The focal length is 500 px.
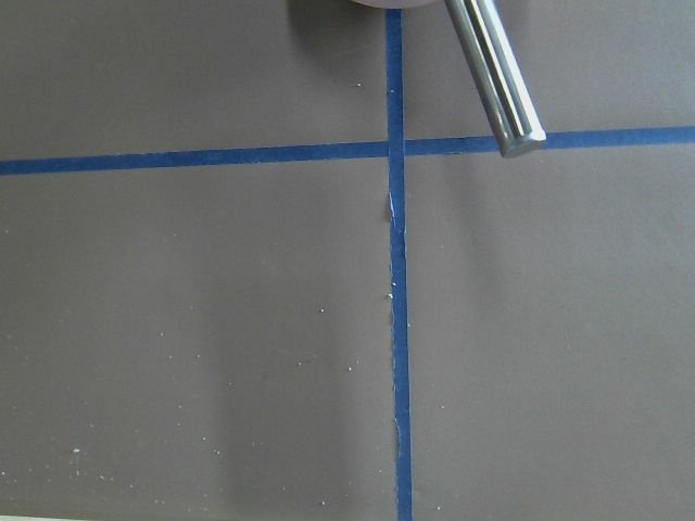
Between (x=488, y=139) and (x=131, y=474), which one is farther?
(x=131, y=474)

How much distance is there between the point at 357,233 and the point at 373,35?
0.13 metres

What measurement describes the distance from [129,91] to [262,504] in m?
0.29

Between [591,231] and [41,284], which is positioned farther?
[41,284]

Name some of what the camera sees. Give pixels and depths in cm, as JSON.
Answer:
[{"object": "handle", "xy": [495, 76], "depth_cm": 21.0}]

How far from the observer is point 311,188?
0.33 metres

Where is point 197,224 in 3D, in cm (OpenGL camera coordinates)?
(-10.2, 2.3, -33.8)

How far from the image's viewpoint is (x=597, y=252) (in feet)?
1.03

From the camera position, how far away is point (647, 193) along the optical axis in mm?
310

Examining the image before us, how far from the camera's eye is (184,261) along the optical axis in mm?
340

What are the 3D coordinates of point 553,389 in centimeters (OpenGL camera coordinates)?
(13.1, -8.4, -32.2)

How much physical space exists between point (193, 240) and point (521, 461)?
0.857 feet

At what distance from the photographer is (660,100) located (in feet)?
1.00

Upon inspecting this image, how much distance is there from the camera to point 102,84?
33.9 centimetres

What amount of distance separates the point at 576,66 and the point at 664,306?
15.9 cm

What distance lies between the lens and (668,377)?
1.034 ft

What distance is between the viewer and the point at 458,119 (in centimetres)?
31.8

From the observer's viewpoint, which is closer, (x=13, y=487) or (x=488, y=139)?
(x=488, y=139)
